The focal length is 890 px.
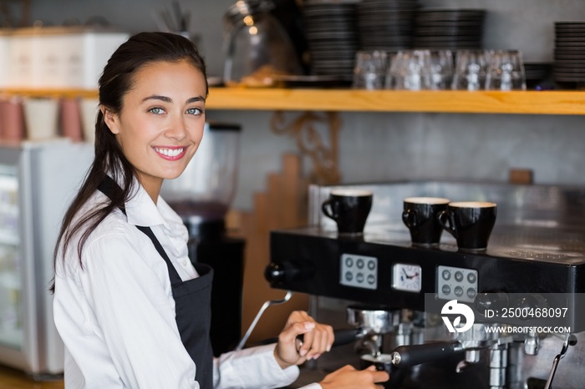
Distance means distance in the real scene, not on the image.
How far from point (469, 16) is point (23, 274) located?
190 cm

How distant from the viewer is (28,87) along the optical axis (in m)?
3.81

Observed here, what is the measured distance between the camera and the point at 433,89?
7.10 ft

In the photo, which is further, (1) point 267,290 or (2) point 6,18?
(2) point 6,18

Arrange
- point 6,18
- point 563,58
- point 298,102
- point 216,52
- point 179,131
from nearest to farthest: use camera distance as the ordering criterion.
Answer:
point 179,131 < point 563,58 < point 298,102 < point 216,52 < point 6,18

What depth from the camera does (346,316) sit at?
193 centimetres

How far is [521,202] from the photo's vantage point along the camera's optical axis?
2.18 meters

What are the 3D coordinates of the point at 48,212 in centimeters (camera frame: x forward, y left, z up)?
(331, 90, -7)

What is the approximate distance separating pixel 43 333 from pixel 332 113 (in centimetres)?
138

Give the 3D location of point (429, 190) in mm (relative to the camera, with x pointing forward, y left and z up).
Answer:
(2320, -355, 10)

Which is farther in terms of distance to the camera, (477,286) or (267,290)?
(267,290)

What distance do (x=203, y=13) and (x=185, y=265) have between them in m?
1.90

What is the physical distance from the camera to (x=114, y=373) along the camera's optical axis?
1451 mm

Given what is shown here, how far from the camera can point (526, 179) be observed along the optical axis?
238 centimetres

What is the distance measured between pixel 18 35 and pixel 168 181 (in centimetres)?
128

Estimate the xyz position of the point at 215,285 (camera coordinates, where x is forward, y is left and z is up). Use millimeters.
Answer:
(2680, 232, -275)

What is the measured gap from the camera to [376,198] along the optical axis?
2.16 m

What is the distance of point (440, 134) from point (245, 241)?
706mm

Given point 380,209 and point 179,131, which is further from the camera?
point 380,209

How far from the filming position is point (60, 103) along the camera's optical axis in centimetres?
343

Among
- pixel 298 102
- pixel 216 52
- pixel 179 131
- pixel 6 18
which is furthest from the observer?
pixel 6 18

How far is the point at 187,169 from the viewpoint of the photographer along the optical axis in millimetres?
2992

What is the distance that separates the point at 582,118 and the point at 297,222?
1070mm
